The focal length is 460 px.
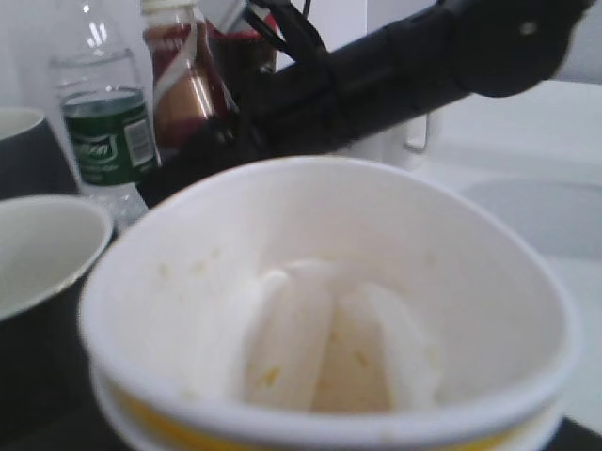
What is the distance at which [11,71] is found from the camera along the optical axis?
1.226 feet

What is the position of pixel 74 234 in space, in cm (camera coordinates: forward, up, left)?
(17.3, -0.9, 8.4)

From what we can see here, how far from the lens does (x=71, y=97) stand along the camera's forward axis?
1.020ft

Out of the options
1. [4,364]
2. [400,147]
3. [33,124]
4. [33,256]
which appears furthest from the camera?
[400,147]

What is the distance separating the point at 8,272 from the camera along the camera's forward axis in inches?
6.89

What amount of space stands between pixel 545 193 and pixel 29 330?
33.1cm

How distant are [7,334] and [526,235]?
27.7 centimetres

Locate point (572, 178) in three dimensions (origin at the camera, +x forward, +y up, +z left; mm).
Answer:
(357, 25, -207)

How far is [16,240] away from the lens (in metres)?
0.177

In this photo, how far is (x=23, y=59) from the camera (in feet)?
1.236

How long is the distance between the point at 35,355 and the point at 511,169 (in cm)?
35.3

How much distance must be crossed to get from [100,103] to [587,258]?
0.318m

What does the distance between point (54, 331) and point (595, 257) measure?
0.276m

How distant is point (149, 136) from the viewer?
33.8 cm

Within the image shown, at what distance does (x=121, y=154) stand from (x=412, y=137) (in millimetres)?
219

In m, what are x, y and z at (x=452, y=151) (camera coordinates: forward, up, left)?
(0.412, 0.052, -0.135)

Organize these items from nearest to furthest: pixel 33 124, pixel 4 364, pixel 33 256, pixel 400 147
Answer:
pixel 4 364 < pixel 33 256 < pixel 33 124 < pixel 400 147

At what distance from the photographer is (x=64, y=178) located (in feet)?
0.991

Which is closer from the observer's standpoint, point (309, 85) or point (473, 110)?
point (309, 85)

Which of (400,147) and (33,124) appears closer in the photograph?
(33,124)

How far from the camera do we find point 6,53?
368mm

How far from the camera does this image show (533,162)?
385mm
